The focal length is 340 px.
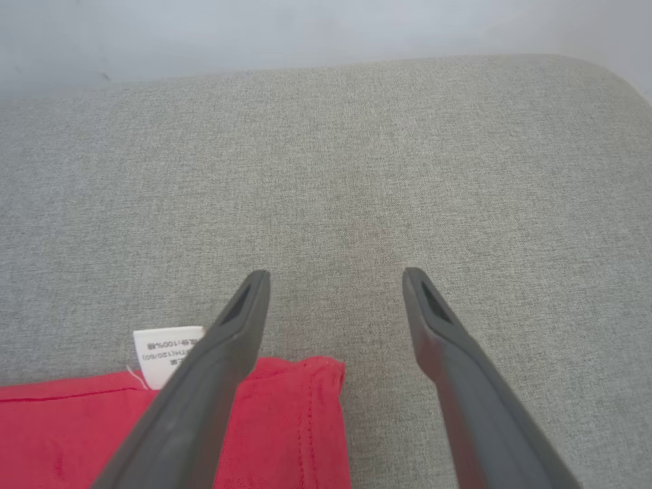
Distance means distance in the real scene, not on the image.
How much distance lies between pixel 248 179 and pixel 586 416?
0.21 meters

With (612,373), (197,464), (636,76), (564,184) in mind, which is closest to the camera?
(197,464)

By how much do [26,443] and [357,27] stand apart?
0.41 m

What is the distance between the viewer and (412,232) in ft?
0.59

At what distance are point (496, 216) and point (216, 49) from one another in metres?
0.34

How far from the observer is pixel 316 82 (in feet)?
0.81

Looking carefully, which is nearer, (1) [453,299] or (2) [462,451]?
(2) [462,451]

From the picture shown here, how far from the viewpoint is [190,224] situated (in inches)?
7.37

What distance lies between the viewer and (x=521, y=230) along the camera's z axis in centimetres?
17.9

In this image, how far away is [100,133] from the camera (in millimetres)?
229

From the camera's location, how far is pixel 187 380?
6.8cm

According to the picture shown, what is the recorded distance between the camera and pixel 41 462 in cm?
13.0

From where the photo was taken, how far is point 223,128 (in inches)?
8.82

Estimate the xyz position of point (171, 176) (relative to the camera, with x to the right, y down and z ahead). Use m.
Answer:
(-0.090, -0.040, 0.205)

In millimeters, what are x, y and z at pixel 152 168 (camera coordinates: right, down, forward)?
(-103, -45, 209)

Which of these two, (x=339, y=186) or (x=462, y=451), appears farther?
(x=339, y=186)

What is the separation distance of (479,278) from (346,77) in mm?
172
